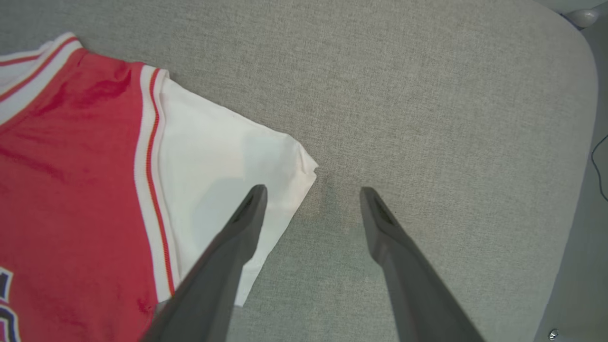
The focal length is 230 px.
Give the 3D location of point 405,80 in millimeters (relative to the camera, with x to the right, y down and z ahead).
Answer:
(78, -67, 176)

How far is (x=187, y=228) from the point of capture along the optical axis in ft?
0.54

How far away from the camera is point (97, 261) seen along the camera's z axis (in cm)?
15.6

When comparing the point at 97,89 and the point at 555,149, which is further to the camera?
the point at 555,149

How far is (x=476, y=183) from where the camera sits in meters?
0.19

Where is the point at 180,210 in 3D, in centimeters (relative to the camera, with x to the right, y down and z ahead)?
(-8.5, 2.8, 16.2)

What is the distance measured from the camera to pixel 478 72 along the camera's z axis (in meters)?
0.18

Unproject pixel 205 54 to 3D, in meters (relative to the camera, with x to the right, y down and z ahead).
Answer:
(-0.066, -0.079, 0.158)

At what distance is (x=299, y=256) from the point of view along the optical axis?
175 mm

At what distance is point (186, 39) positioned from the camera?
0.16 metres

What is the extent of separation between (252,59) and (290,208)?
10.9cm

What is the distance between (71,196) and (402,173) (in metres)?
0.24

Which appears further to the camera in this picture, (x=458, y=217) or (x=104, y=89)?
(x=458, y=217)

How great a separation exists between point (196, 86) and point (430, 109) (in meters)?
0.17

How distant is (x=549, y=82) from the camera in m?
0.20

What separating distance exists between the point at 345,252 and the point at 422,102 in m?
0.13

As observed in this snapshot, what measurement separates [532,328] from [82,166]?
400 millimetres

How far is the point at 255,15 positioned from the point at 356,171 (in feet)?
0.43

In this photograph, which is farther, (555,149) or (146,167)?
(555,149)

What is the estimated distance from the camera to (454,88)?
0.18 m

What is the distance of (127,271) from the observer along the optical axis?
0.517 feet
